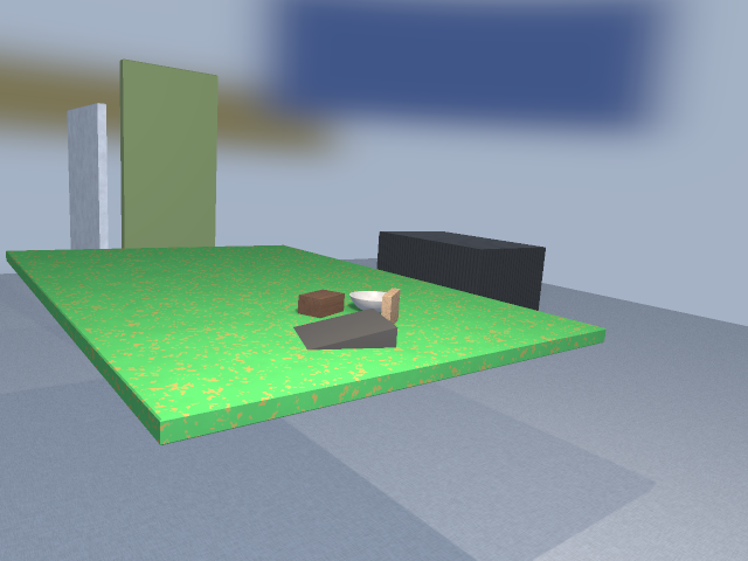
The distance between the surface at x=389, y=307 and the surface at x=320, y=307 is 5.5 inches.
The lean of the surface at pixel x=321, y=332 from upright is 77°.
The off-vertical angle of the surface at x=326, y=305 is 1°.
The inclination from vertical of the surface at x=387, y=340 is 0°.
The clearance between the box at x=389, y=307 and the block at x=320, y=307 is 4.0 inches.
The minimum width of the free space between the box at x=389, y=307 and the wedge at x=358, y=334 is 0.3 inches.
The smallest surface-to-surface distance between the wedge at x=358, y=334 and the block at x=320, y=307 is 2.4 inches.
